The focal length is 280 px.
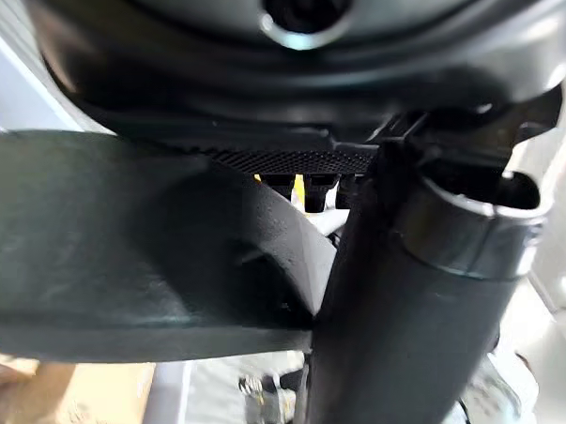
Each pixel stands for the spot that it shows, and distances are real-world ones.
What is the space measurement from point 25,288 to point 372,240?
0.082m

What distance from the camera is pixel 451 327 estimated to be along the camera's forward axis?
0.061 metres

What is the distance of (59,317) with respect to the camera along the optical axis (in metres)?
0.069

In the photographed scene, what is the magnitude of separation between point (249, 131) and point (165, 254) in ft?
0.148

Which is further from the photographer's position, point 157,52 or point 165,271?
point 165,271

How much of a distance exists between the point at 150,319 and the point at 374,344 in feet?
0.186

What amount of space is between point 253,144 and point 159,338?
0.185 ft

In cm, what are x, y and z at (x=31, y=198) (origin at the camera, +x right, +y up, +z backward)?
(-6.8, 0.3, -8.2)

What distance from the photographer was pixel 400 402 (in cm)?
7.2

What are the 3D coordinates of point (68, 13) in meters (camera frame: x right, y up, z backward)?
(-0.034, 0.031, -0.048)

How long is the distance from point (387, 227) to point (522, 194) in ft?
0.091

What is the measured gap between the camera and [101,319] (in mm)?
71

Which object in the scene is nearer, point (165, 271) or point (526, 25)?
point (526, 25)

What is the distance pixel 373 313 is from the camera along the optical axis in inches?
2.59

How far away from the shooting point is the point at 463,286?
0.186 feet

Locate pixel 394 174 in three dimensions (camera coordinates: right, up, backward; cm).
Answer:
(2.4, 0.8, -6.0)

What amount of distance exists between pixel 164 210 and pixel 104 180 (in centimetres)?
1.9

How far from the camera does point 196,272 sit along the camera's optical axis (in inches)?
3.31

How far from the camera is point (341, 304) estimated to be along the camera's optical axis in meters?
0.073

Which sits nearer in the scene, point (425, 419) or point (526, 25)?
point (526, 25)

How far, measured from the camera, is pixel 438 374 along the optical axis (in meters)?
0.066
